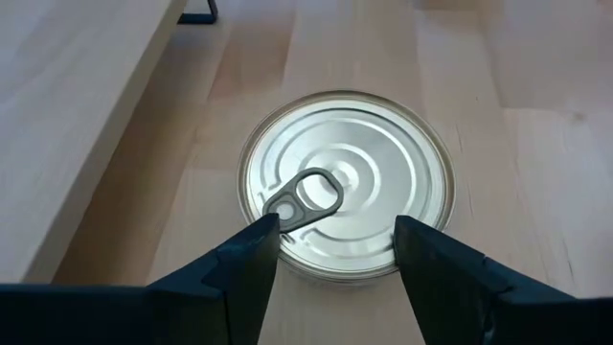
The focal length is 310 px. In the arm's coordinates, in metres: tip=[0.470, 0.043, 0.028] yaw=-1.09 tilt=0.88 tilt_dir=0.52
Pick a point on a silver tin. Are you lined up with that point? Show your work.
Silver tin: pixel (346, 132)
Spot straight below the gripper: (337, 237)
Offset right in the image ~ 0.006 m
Offset up in the image ~ 0.046 m
Image right, in the arm's axes = (cos(yaw), sin(yaw)) = (cos(-1.09), sin(-1.09)) = (0.462, -0.887)
Image up, in the arm's axes = (-sin(yaw), cos(yaw)) = (0.887, 0.462)
Move = offset right * image right + offset up * image up = 0.006 * (0.462, -0.887) + 0.046 * (0.887, 0.462) = (0.044, 0.016) m
New position = tip + move = (0.470, 0.043) + (0.044, 0.016) = (0.514, 0.059) m
Distance to move = sqrt(0.044**2 + 0.016**2) = 0.047 m
Lined up (within 0.02 m)? 0.047 >= 0.02, so no
